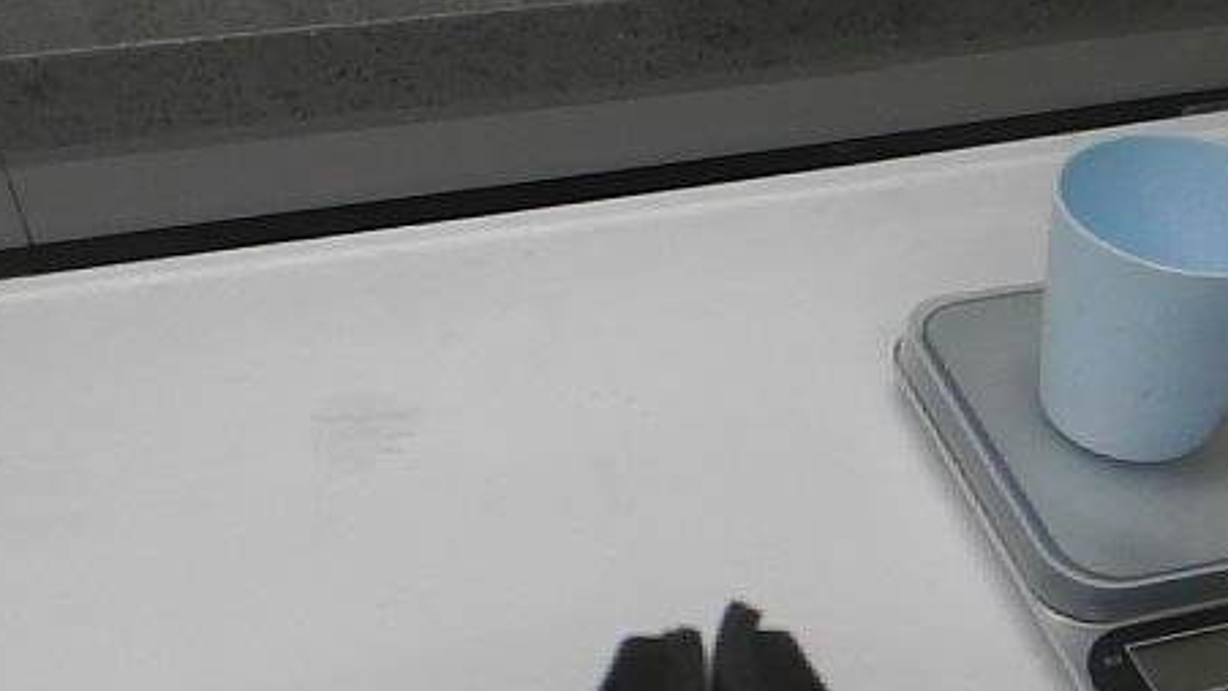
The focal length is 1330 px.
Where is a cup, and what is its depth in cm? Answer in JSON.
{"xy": [1183, 240], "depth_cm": 42.9}
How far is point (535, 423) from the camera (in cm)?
49.4
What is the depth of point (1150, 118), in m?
0.69
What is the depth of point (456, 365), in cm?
52.0
